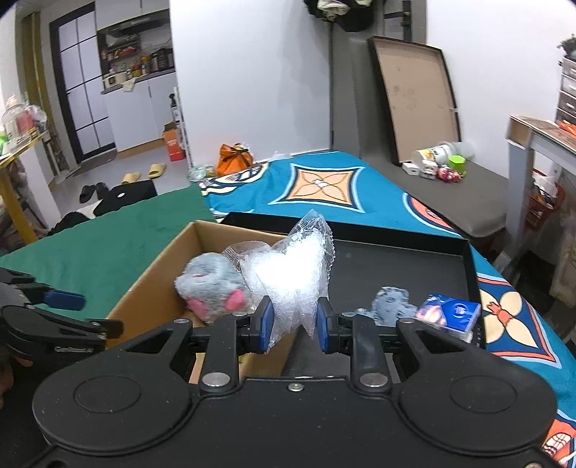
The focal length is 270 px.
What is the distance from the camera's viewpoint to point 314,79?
1.433 metres

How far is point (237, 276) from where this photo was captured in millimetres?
287

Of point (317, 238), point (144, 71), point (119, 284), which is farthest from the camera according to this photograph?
point (144, 71)

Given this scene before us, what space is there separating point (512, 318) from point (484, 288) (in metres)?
0.066

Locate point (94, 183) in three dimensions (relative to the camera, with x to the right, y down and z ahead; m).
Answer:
(-1.794, -0.476, 1.856)

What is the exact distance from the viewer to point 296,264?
0.139 metres

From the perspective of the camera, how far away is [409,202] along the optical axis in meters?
0.496

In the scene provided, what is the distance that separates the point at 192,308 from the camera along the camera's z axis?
0.286 metres

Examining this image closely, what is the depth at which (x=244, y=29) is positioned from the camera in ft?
3.636

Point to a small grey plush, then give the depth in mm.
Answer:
(391, 305), 296 mm

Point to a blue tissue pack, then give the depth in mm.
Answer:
(450, 313), 259 mm

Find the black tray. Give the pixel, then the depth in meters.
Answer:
(413, 259), 0.374 meters

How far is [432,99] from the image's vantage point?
74.0 cm

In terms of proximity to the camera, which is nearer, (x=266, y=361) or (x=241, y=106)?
(x=266, y=361)

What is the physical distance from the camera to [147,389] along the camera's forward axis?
0.047 metres

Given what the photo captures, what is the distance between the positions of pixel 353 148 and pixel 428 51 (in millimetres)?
860

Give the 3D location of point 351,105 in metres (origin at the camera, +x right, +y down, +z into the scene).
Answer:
(0.317, -0.755, 1.392)

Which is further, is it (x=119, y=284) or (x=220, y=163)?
(x=220, y=163)

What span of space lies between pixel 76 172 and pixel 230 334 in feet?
10.822

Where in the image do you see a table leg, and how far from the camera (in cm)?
(518, 187), 35.1 cm

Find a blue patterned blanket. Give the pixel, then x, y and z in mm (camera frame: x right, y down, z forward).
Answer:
[324, 183], at (61, -118, 580)

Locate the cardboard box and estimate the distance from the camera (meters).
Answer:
(151,288), 0.262 meters

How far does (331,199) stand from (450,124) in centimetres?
63.6
